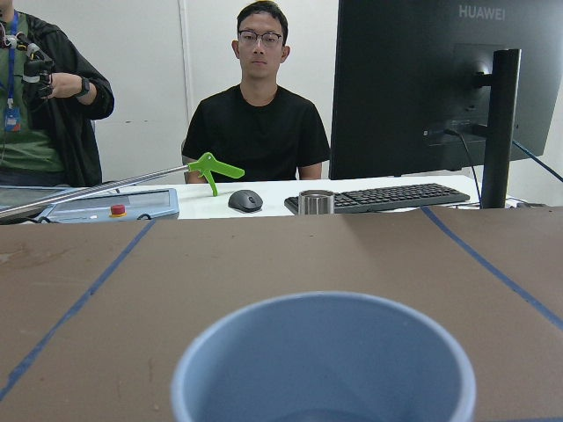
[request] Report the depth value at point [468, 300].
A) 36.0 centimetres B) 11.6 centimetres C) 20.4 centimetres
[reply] A
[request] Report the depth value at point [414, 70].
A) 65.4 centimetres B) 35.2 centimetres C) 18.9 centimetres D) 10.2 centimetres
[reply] A
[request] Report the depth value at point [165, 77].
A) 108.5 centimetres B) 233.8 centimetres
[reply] B
